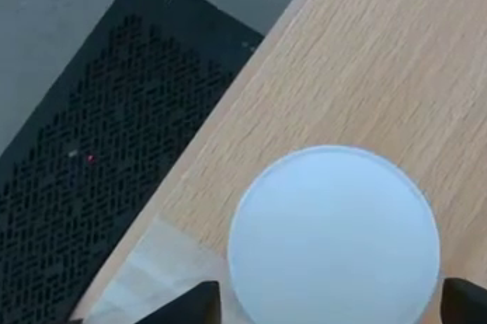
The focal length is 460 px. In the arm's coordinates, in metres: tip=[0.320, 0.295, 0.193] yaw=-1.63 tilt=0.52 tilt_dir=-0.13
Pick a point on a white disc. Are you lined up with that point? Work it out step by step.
White disc: pixel (333, 233)
Where the gripper would land: (331, 301)
Error right in the image ≈ -0.002 m
Error up in the image ≈ 0.013 m
Image right, in the arm's axes = (cos(yaw), sin(yaw)) = (cos(-1.63), sin(-1.63)) = (-0.059, -0.998)
Image up, in the arm's axes = (-sin(yaw), cos(yaw)) = (0.998, -0.059)
Move = error right × image right + error up × image up = -0.002 × (-0.059, -0.998) + 0.013 × (0.998, -0.059) = (0.013, 0.001) m
Goal = tip + move = (0.320, 0.295) + (0.013, 0.001) = (0.333, 0.296) m
Length of the move = √(0.013² + 0.001²) = 0.013 m
Lined up (within 0.02 m)? 0.013 < 0.02, so yes
